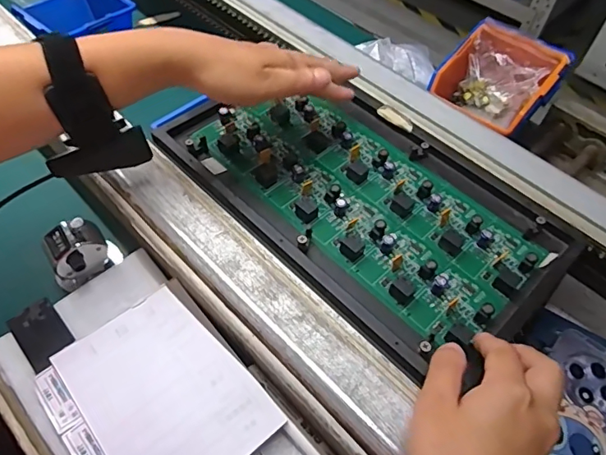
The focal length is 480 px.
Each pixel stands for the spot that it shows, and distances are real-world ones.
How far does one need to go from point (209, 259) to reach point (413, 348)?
0.510ft

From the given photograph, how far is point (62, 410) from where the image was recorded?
0.331 m

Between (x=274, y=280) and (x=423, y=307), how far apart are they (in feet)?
0.360

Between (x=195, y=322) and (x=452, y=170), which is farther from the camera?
(x=452, y=170)

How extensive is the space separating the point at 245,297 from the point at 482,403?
163 mm

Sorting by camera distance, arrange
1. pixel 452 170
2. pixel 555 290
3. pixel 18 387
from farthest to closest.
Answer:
pixel 555 290 > pixel 452 170 > pixel 18 387

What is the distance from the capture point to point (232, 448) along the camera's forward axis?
12.29 inches

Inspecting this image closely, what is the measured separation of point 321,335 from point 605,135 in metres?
0.460

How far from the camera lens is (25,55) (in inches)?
11.87

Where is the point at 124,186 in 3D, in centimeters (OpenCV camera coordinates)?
(-14.6, -3.3, 38.9)

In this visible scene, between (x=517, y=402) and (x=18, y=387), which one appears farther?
(x=18, y=387)

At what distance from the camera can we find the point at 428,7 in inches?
87.70

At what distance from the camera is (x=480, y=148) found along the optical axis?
0.445 m

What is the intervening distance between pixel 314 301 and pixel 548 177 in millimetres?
246

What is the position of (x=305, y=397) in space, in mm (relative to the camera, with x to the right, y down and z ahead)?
(2, 107, 299)

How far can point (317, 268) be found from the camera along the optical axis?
1.167 feet

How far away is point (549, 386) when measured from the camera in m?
0.261

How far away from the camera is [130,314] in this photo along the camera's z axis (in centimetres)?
36.8

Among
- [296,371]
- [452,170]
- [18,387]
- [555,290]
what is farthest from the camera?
[555,290]

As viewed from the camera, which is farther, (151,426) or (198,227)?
(198,227)

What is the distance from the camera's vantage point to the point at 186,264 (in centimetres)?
35.3

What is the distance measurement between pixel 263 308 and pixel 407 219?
148 mm

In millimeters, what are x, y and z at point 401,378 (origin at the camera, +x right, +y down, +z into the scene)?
(63, 96, 305)
